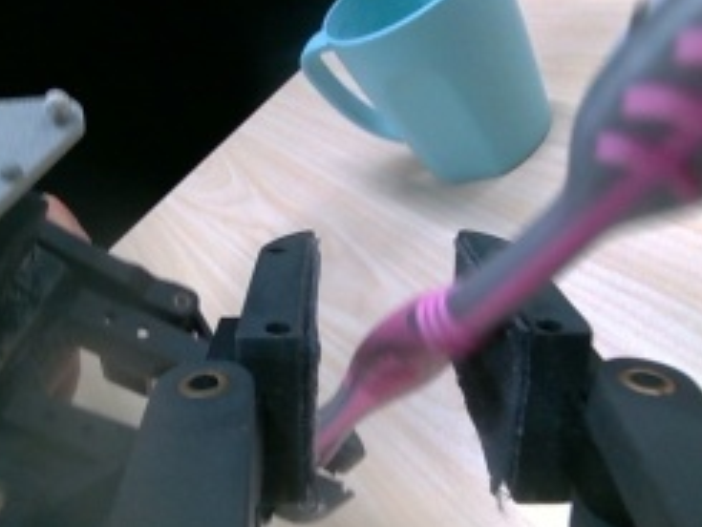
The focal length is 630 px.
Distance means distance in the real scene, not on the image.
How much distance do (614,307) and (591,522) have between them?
0.585 ft

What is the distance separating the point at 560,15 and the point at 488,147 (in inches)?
5.44

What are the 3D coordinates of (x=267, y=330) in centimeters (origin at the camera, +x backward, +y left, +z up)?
(-7.7, 1.0, -0.8)

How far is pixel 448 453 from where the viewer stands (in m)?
0.235

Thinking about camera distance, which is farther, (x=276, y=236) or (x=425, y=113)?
(x=276, y=236)

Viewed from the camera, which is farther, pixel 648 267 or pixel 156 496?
pixel 648 267

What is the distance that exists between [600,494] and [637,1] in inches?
13.87

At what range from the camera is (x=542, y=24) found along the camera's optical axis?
388 mm

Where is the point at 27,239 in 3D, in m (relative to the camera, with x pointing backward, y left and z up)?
(-0.167, 0.088, 0.007)

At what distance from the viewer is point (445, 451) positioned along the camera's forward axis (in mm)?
236

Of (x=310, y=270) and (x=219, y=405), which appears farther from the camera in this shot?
(x=310, y=270)

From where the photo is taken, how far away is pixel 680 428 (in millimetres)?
64

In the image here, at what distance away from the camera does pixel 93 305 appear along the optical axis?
17.5 centimetres

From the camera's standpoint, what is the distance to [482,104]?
0.287m

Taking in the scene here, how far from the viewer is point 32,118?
0.130m

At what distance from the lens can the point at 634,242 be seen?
0.823 ft

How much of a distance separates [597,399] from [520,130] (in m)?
0.253
